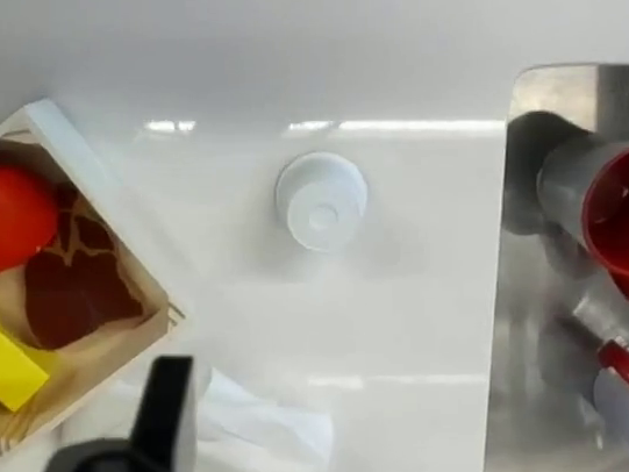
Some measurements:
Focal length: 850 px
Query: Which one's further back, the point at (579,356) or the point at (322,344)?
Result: The point at (579,356).
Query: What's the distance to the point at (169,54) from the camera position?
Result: About 0.455 metres.
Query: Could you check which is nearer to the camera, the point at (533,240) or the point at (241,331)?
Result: The point at (241,331).
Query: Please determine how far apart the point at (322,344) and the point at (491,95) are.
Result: About 0.169 metres.
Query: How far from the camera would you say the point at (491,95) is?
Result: About 0.475 metres.
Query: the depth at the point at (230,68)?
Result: About 0.460 metres.
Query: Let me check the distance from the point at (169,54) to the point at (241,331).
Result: About 0.162 metres.
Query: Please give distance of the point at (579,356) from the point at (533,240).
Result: About 0.109 metres.
